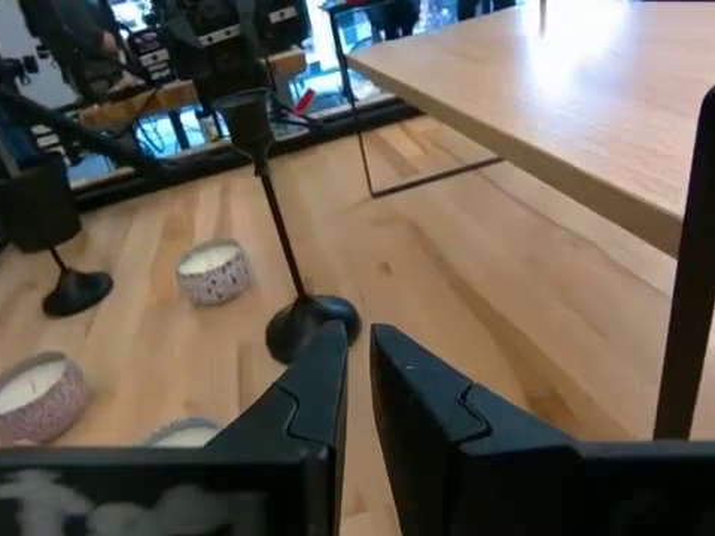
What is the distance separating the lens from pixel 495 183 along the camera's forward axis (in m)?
0.49

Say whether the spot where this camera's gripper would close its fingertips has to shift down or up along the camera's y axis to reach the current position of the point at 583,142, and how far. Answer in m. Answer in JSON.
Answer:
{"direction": "up", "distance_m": 0.062}

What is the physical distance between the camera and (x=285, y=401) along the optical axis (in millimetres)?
69

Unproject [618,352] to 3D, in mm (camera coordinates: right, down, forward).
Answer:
(148, 48, 287)

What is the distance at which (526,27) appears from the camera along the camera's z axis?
0.37 m

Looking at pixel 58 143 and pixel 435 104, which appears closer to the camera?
pixel 435 104

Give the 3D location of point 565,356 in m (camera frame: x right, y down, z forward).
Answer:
(0.120, 0.051, 0.291)

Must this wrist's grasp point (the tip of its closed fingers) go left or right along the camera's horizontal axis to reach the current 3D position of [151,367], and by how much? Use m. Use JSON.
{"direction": "left", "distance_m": 0.156}

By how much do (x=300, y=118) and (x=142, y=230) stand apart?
29.7 centimetres

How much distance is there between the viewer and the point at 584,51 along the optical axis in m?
0.28

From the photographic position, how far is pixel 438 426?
0.07m

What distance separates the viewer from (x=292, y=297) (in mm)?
394

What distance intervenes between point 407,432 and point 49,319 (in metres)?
0.46

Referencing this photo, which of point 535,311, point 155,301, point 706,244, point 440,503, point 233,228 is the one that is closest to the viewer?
point 440,503

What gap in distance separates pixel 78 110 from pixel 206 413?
65.83 inches

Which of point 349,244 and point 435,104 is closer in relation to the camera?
point 435,104

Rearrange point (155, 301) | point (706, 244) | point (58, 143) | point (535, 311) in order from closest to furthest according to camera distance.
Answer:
point (706, 244) → point (535, 311) → point (155, 301) → point (58, 143)

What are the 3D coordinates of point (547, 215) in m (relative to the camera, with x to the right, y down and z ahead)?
(0.160, -0.045, 0.424)

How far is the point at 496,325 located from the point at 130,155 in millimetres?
566

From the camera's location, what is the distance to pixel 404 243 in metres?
0.43

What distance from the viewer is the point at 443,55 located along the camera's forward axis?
0.35 m

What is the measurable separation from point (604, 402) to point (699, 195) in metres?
0.18

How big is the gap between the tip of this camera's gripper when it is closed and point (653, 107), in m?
0.16

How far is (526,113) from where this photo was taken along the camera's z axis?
0.696 feet

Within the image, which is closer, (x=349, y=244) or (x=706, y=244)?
(x=706, y=244)

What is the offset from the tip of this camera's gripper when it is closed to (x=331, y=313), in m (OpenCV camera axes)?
(-0.021, 0.014, 0.234)

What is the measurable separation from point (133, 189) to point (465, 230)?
0.49 meters
